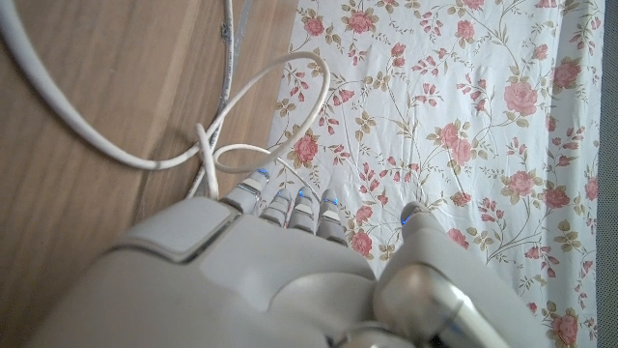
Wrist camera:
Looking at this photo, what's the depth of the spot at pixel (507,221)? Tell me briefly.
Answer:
Roughly 52.0 centimeters.
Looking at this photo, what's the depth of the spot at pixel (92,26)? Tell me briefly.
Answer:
Roughly 9.1 centimeters.
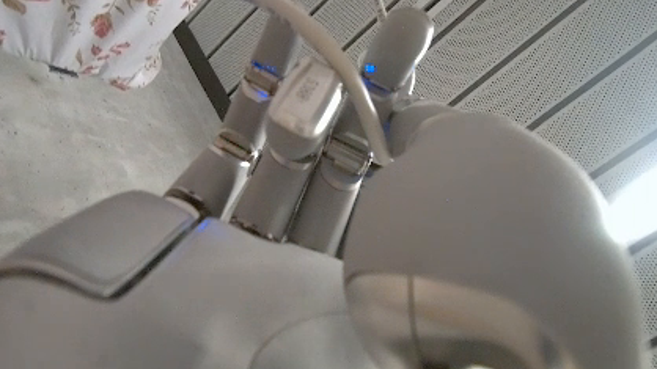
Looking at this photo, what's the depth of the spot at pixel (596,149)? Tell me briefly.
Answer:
Roughly 100.4 centimeters.
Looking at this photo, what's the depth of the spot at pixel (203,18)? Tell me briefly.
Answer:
Roughly 148.8 centimeters.
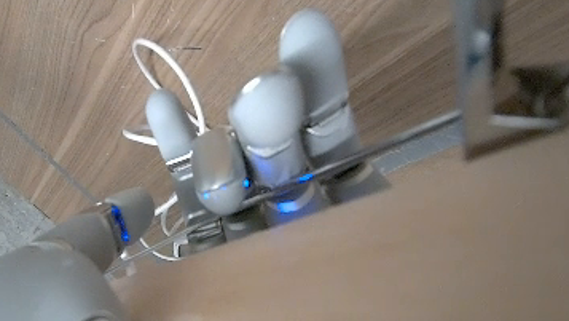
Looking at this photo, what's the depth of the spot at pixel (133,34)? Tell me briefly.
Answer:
Roughly 35.0 centimeters.
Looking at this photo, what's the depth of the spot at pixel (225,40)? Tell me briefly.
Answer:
Roughly 32.9 centimeters.
